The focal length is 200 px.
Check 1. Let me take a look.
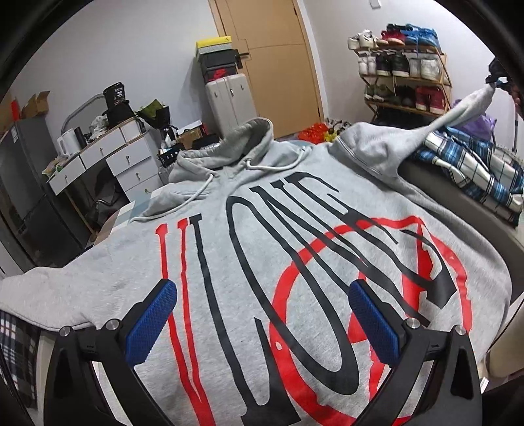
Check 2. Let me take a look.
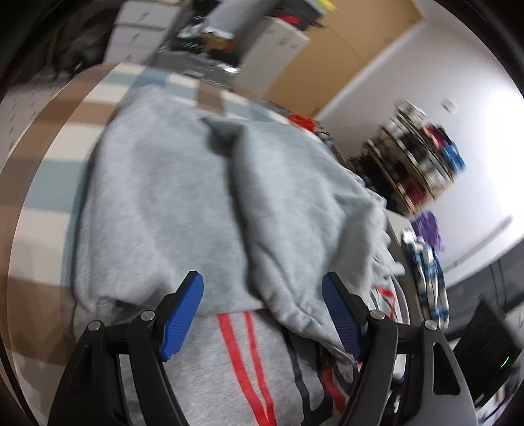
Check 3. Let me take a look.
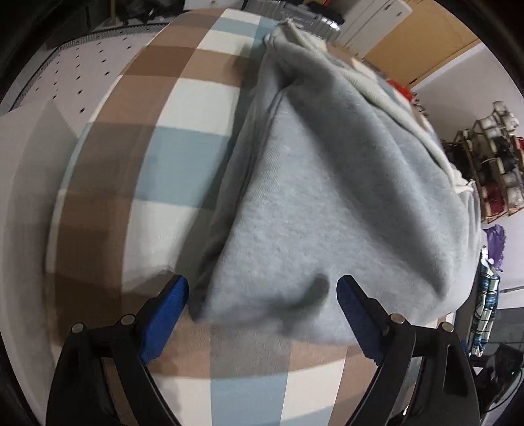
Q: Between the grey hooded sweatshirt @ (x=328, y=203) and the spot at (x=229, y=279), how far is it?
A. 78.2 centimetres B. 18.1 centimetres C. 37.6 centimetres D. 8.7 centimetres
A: D.
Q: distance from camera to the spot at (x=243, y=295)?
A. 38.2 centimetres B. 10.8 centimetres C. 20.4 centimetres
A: B.
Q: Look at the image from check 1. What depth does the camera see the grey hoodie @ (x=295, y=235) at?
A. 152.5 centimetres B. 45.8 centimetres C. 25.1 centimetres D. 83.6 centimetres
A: C.
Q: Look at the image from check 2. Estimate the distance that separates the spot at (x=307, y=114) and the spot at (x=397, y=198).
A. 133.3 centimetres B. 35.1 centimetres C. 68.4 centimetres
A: A.
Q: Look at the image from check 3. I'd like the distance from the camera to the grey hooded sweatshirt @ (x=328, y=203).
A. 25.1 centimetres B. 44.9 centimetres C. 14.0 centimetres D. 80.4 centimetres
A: C.
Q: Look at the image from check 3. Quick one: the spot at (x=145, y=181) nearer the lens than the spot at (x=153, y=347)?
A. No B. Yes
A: A.
